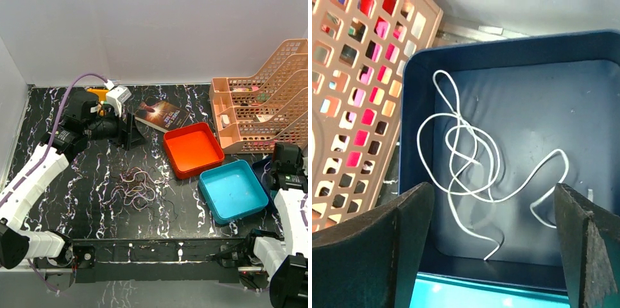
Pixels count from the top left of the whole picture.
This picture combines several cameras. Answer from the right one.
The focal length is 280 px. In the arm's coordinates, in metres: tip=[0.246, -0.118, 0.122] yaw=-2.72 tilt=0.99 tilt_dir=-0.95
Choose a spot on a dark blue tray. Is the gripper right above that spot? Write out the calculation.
Dark blue tray: at (583, 96)
Spot straight below the gripper: (530, 185)
Gap right in the image ≈ 0.050 m
Gap up in the image ≈ 0.079 m
Image right, in the arm's axes = (cos(yaw), sin(yaw)) = (cos(-2.72), sin(-2.72)) = (-0.912, -0.409)
Image up, in the arm's axes = (-sin(yaw), cos(yaw)) = (0.409, -0.912)
Move = gap right × image right + gap up × image up = 0.050 × (-0.912, -0.409) + 0.079 × (0.409, -0.912) = (-0.013, -0.092) m
Target = tip + move = (0.246, -0.118) + (-0.013, -0.092) = (0.233, -0.210) m
Distance to move = √((-0.013)² + (-0.092)²) = 0.093 m
Lined up (within 0.02 m)? 0.093 ≥ 0.02, so no
